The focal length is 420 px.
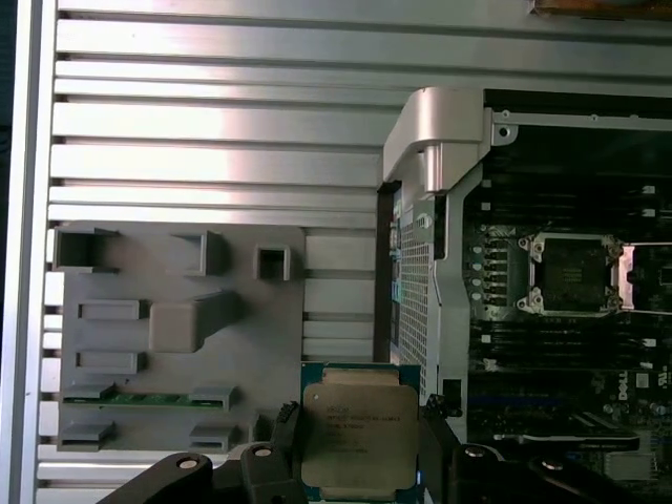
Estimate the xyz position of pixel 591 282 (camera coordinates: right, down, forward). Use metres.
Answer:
(0.234, 0.023, 0.375)

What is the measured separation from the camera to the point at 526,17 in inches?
15.85

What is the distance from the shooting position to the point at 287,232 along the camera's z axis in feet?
1.264

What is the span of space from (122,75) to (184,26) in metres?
0.075

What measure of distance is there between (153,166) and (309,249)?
16.5 cm

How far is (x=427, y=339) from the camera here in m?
0.244

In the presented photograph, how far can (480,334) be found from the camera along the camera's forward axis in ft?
1.217

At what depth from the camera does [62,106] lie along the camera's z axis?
0.387m

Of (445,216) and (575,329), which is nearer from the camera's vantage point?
(445,216)

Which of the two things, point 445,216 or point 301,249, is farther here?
point 301,249

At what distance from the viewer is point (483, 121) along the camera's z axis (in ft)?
0.744

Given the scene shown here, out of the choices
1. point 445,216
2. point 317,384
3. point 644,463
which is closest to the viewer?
point 317,384

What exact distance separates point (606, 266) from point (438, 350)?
250 millimetres

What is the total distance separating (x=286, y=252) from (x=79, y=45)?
285mm

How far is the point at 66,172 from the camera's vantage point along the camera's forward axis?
1.268 ft

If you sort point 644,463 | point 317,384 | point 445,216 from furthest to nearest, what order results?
point 644,463, point 445,216, point 317,384

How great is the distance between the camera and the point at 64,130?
0.387 m

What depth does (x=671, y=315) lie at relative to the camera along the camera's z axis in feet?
1.244

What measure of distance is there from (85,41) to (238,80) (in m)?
0.150

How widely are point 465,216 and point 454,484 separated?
30.1 cm

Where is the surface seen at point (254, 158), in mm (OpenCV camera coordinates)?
(-75, -94, 391)

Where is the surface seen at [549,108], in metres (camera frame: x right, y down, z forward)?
(0.118, -0.082, 0.227)

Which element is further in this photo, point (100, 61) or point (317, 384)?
point (100, 61)
